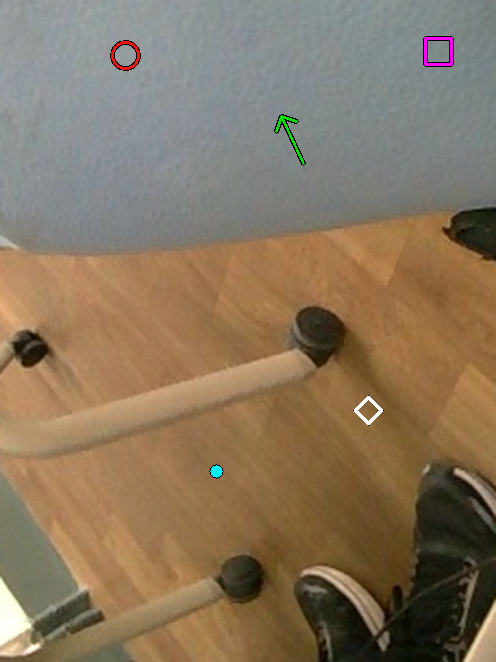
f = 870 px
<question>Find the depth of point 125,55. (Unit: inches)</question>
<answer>2.6</answer>
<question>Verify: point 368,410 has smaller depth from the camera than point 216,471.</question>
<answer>Yep</answer>
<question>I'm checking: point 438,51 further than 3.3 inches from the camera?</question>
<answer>Nope</answer>
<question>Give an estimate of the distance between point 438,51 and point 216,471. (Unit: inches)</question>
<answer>46.6</answer>
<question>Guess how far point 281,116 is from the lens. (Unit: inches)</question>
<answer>2.7</answer>
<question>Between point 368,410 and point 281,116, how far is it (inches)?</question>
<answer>34.7</answer>
